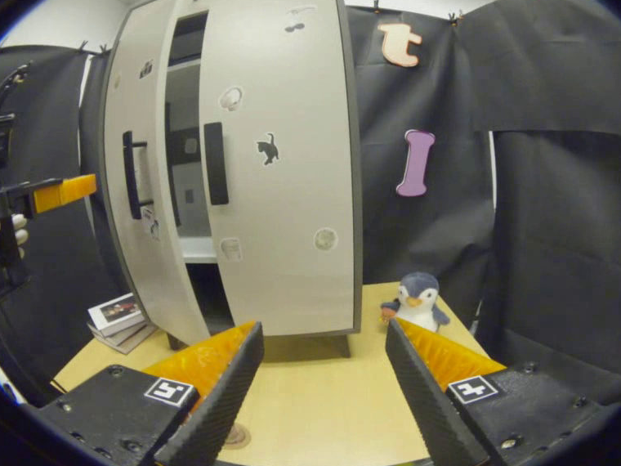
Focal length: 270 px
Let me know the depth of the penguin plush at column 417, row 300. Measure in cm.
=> 57.6 centimetres
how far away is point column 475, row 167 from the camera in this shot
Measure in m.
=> 0.926 metres
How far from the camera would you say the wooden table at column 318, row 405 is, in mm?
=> 459 millimetres
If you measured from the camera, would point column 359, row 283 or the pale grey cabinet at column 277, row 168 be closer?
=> The pale grey cabinet at column 277, row 168
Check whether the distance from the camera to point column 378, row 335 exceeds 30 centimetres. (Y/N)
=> Y
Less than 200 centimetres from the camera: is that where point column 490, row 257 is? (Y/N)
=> Y
